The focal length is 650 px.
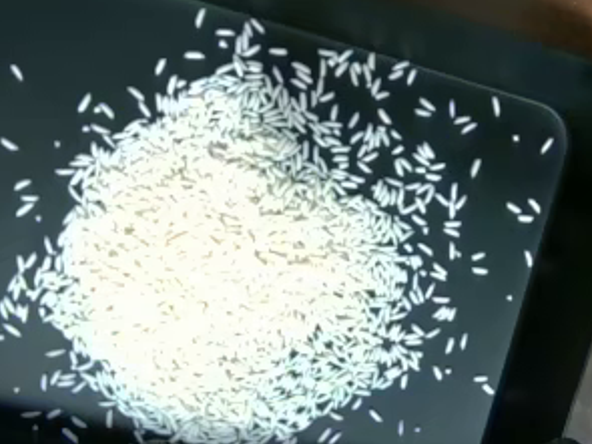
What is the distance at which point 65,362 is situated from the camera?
24.2cm

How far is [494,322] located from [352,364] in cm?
5.8

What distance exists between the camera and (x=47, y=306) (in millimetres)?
240

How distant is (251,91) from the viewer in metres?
0.235

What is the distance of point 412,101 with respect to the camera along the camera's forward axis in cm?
23.7

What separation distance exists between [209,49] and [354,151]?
0.062m

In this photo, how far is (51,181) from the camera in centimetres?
23.6

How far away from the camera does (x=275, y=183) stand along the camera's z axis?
23.8cm

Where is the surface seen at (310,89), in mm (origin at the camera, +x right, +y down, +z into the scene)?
(6, -47, 235)

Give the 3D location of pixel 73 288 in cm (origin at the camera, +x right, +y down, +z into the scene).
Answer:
(-7.9, 2.4, 23.9)

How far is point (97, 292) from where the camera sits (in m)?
0.239

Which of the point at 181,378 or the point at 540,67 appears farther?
the point at 181,378

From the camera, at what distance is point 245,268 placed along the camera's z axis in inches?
9.43

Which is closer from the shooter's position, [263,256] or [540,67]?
[540,67]

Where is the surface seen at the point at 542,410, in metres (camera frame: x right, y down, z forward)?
(0.090, 0.069, 0.228)

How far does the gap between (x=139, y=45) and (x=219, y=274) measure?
8.4 cm

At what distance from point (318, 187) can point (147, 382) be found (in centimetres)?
9.5

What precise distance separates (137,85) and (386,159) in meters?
0.091

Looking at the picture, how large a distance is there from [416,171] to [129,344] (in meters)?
0.122

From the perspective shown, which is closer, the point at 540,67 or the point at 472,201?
the point at 540,67

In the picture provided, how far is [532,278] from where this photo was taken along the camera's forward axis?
9.66 inches
